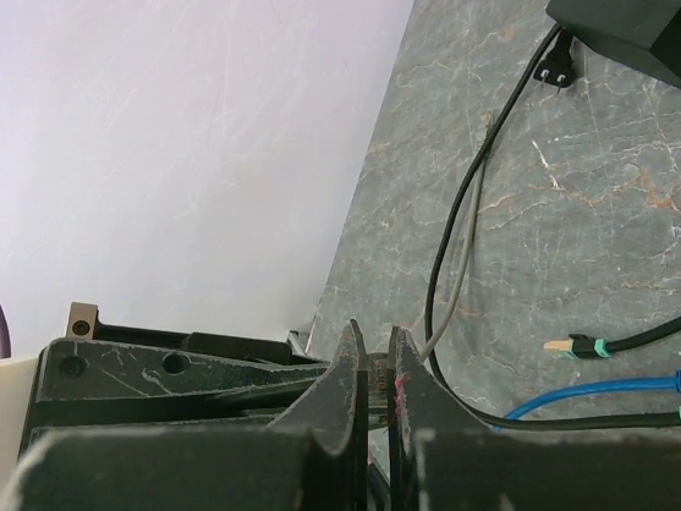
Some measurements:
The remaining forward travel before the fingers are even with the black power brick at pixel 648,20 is 0.170 m.
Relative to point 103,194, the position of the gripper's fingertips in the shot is lower.
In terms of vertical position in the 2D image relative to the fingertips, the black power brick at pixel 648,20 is further up.
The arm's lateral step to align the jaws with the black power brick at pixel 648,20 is 0.134 m to the right.
